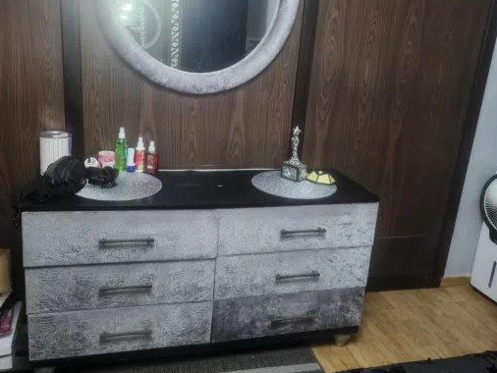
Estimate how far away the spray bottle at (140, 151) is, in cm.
211.7
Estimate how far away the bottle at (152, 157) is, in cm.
207.6
